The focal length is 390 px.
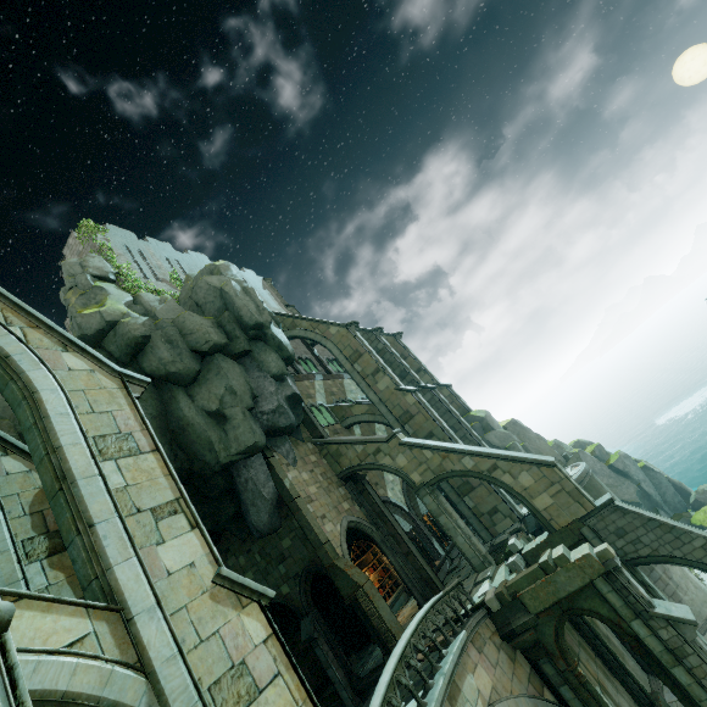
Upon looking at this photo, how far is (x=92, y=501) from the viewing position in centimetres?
734

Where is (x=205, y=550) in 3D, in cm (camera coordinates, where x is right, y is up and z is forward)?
(-318, -423, 827)

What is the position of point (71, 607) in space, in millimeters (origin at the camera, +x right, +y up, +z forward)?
(-4496, -4050, 6095)

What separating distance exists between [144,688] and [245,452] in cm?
1297

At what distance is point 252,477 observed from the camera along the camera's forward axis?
18846 millimetres

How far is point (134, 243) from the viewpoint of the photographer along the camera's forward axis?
28.6 m

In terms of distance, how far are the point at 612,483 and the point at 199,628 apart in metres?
31.8

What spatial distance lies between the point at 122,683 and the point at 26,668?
1333 millimetres

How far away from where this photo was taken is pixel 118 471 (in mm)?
8224

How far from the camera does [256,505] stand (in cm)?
1872

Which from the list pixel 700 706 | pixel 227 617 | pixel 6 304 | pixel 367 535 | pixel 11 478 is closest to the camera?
pixel 227 617

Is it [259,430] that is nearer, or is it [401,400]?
[259,430]

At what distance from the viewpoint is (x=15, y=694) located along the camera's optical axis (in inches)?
91.1

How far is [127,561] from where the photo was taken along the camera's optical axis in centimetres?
701

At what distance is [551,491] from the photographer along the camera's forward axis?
17230 millimetres

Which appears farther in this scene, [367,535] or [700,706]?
[367,535]

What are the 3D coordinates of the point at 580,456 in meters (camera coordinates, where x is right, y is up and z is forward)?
(17.77, -8.12, 30.91)

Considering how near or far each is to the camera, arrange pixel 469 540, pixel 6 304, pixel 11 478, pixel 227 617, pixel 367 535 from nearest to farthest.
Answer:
pixel 227 617, pixel 6 304, pixel 11 478, pixel 469 540, pixel 367 535

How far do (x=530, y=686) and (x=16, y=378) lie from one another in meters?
17.8

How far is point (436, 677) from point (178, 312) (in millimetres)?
20137

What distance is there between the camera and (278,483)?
1913 cm

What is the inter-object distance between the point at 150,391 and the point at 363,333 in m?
16.7

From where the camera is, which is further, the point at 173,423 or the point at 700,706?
the point at 173,423
